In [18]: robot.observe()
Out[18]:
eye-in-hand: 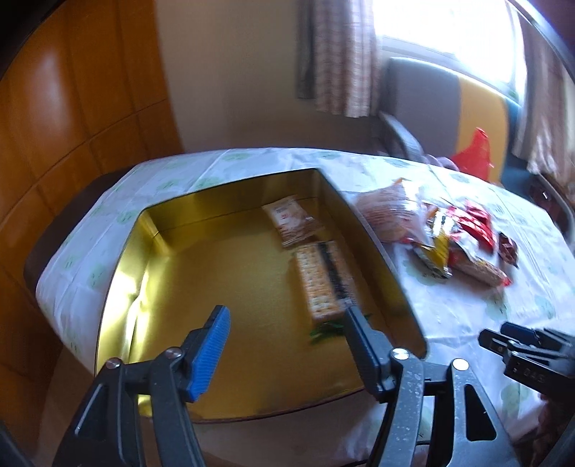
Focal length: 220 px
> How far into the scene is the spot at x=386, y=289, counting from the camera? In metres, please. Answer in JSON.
{"result_m": 0.181}
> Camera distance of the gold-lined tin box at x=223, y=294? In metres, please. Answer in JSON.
{"result_m": 0.234}
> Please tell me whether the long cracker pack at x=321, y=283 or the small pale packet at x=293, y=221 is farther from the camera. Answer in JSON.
{"result": "small pale packet"}
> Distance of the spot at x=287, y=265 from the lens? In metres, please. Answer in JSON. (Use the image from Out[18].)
{"result_m": 0.255}
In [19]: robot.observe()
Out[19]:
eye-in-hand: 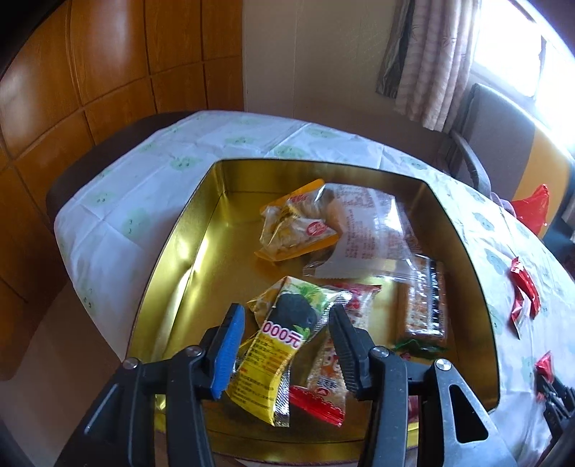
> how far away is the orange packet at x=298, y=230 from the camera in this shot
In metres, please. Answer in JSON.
{"result_m": 0.191}
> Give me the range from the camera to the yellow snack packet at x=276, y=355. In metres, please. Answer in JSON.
{"result_m": 0.128}
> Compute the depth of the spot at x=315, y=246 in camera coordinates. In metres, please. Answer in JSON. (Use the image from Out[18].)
{"result_m": 0.240}
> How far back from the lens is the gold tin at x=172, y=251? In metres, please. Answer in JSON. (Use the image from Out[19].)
{"result_m": 0.175}
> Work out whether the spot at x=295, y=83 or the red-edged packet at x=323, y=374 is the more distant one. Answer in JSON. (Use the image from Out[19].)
{"result": "spot at x=295, y=83"}
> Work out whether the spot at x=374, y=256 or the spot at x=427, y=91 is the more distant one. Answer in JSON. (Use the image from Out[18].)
{"result": "spot at x=427, y=91"}
